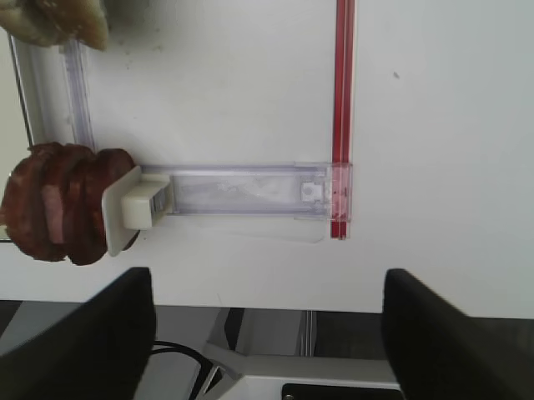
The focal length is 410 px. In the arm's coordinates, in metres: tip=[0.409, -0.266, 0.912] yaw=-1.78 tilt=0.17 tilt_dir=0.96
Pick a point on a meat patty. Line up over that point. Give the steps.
Meat patty: pixel (62, 164)
Where the gripper would land: (304, 169)
Offset right in the image ≈ -0.128 m
Offset up in the image ≈ 0.011 m
Image right, in the arm's axes = (cos(yaw), sin(yaw)) = (cos(-1.78), sin(-1.78)) = (-0.208, -0.978)
Image up, in the arm's axes = (-sin(yaw), cos(yaw)) = (0.978, -0.208)
Move = offset right × image right + offset up × image up = -0.128 × (-0.208, -0.978) + 0.011 × (0.978, -0.208) = (0.037, 0.123) m
Goal = tip + move = (0.409, -0.266) + (0.037, 0.123) = (0.446, -0.143) m
Length of the move = √(0.037² + 0.123²) = 0.128 m
Lined up already (within 0.02 m)? 0.128 ≥ 0.02, so no
